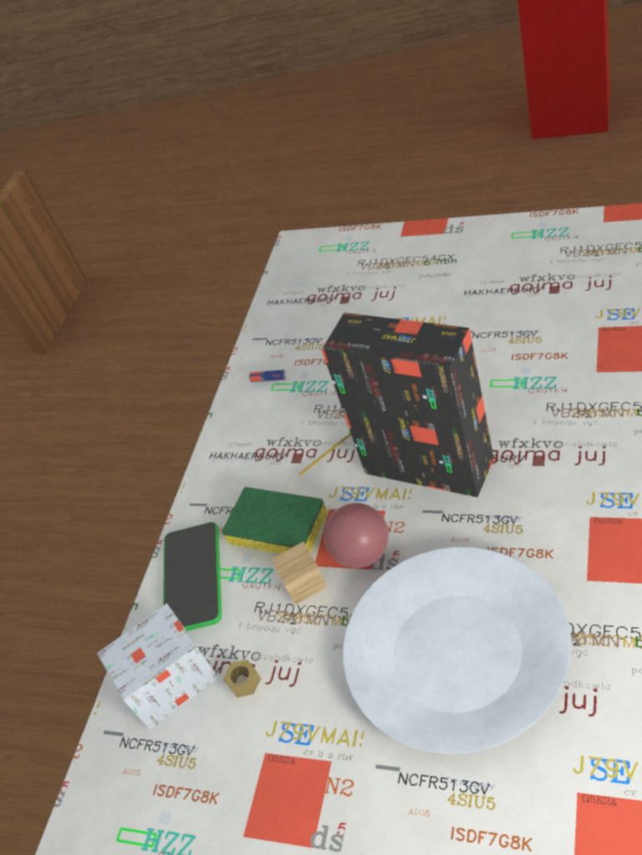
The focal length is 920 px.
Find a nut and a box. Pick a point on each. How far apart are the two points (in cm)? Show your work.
Nut: at (238, 670), depth ≈ 97.8 cm
Box: at (156, 666), depth ≈ 93.6 cm
Gap across the image ≈ 8.1 cm
Depth gap = 97.8 - 93.6 = 4.2 cm
Distance = √(gap across the image² + depth gap²) = √(8.1² + 4.2²) = 9.1 cm
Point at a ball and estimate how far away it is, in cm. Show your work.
Position in the image: (356, 535)
Opposite edges: (324, 535), (388, 535)
Size in the image = 388 - 324 = 64 px
True size ≈ 6.9 cm
Depth = focal length · true size / size in the image = 920 · 6.9 / 64 = 99.2 cm
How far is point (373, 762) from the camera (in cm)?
88.3
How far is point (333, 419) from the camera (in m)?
1.20
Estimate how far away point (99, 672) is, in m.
1.84
